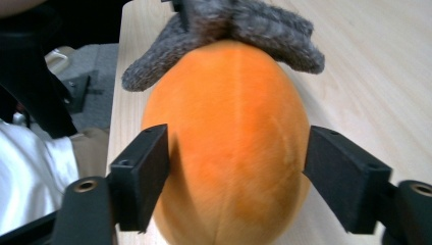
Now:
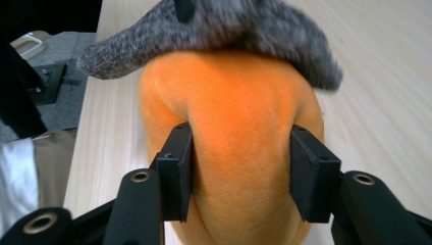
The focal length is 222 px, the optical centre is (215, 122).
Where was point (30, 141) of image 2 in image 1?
[68, 138]
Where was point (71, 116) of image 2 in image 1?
[97, 123]
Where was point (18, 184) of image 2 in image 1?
[63, 173]
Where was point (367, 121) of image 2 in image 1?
[380, 96]
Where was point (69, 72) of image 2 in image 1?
[92, 83]
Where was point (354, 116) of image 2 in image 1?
[366, 92]
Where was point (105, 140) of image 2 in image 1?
[135, 128]
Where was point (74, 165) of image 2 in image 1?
[110, 150]
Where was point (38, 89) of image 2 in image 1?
[66, 100]
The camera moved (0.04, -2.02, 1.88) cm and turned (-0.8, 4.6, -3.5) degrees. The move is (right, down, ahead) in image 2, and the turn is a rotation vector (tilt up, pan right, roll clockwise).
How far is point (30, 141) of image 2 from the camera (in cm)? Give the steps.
In image 1: (68, 138)
Lens distortion: small
Corrected for the turn = (68, 138) rotated by (0.8, -4.6, 3.5) degrees = (40, 126)
Shift in y = 126 − 141 = -15 px
Pixels from centre = 126 − 122 = 4 px
Depth = (focal length × move down − pixels from centre × move ahead) ÷ shift = (222 × (-2.02) − 4 × 1.88) ÷ (-15) = (-448.44 − 7.52) ÷ (-15) = -455.96 ÷ (-15) = 30.4 cm
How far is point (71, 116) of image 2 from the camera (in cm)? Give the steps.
In image 1: (97, 123)
Lens distortion: small
Corrected for the turn = (97, 123) rotated by (0.8, -4.6, 3.5) degrees = (73, 112)
Shift in y = 112 − 116 = -4 px, too small to triangulate
Depth ≈ 107.0 cm
